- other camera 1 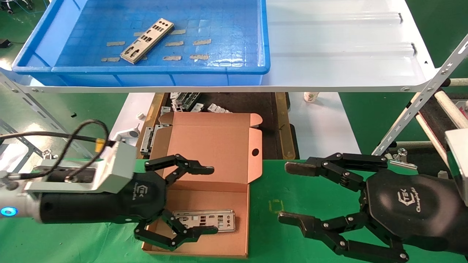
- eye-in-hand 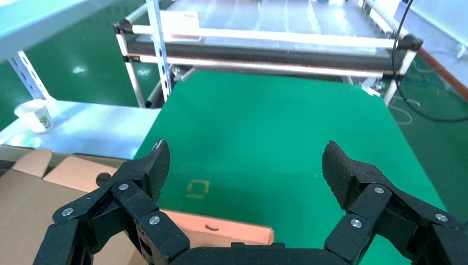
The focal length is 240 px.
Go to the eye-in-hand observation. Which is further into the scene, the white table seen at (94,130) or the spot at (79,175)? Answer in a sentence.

Between the white table seen at (94,130) and the spot at (79,175), the more distant from the lens is the white table seen at (94,130).

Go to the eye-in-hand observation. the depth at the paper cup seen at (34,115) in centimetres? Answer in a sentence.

The picture puts the paper cup seen at (34,115) at a depth of 68.0 centimetres.

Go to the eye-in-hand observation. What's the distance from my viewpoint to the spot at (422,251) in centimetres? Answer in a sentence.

Measured from the camera, the spot at (422,251) is 9.4 centimetres away.

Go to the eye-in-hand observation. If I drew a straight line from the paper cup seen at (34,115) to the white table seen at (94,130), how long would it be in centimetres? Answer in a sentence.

The distance separating the paper cup seen at (34,115) and the white table seen at (94,130) is roughly 15.7 centimetres.

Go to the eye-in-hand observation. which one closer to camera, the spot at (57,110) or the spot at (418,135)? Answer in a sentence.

Of the spot at (57,110) and the spot at (418,135), the shallower in depth is the spot at (57,110).

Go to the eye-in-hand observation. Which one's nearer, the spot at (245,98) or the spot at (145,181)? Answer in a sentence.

Of the spot at (245,98) and the spot at (145,181), nearest the camera position is the spot at (145,181).

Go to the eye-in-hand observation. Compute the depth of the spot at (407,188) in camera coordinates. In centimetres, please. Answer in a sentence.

As far as I can tell, the spot at (407,188) is 44.4 centimetres from the camera.

